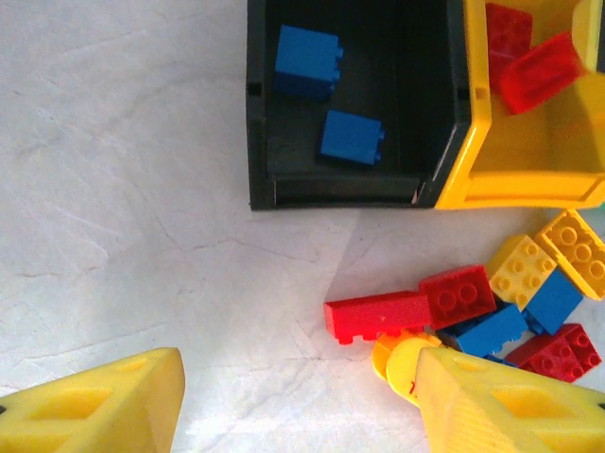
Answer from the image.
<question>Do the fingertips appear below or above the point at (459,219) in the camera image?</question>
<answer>Below</answer>
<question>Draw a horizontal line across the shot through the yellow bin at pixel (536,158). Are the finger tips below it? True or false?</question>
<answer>True</answer>
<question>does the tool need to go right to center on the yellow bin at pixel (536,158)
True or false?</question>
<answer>True</answer>
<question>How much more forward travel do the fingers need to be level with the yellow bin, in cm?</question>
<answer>21.0</answer>
